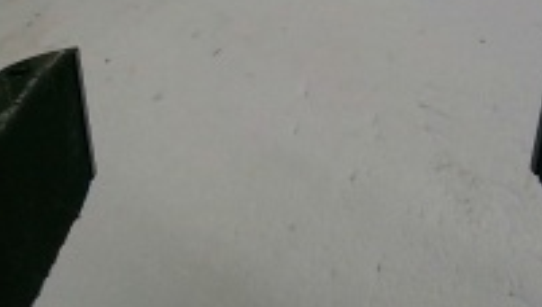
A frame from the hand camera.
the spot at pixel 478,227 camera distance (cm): 18.2
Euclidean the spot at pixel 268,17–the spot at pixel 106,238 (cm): 11.9
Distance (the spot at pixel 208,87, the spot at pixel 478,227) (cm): 10.8
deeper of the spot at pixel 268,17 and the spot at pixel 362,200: spot at pixel 268,17
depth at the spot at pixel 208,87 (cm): 22.4
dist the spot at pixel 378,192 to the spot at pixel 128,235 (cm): 8.1
